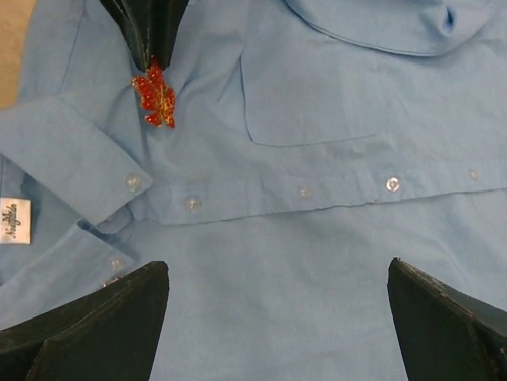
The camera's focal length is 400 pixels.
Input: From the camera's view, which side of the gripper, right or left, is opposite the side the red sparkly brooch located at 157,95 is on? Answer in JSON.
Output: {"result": "right"}
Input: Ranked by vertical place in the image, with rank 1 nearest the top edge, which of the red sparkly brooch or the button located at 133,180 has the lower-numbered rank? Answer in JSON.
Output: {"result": "the red sparkly brooch"}
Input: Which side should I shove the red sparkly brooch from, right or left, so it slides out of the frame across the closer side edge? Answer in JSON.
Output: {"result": "right"}
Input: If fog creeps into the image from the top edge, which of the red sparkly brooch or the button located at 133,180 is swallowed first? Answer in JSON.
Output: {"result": "the red sparkly brooch"}
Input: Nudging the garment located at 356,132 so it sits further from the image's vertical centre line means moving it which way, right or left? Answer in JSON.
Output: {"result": "right"}
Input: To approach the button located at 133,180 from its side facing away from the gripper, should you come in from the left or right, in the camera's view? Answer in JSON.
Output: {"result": "left"}
